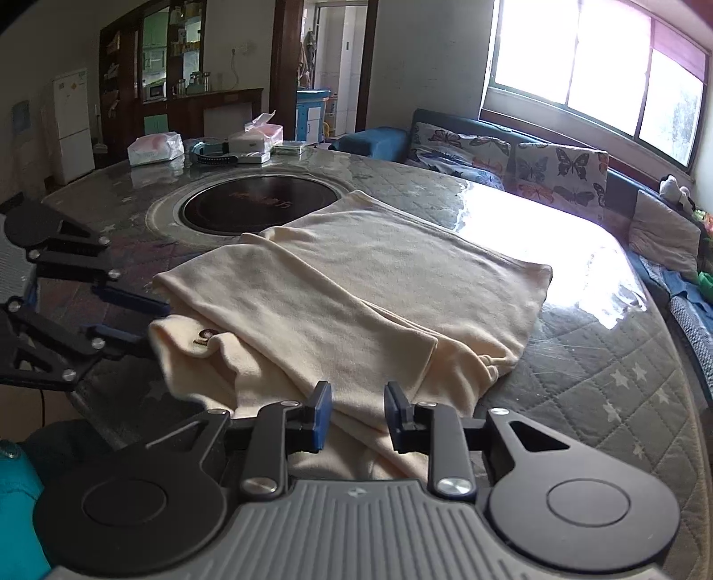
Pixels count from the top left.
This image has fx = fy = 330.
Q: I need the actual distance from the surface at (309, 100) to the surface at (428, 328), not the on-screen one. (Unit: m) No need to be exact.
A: 3.4
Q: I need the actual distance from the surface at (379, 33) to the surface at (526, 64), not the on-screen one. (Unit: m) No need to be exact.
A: 1.3
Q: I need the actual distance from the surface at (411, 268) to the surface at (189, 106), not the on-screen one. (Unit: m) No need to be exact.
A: 2.6
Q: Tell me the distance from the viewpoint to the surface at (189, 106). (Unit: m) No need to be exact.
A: 2.0
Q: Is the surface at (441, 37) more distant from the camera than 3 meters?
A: No.
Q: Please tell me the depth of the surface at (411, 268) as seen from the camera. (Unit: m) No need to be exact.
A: 0.3
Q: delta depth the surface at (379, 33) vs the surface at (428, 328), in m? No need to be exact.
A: 1.4
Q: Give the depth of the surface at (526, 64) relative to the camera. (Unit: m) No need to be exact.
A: 1.9
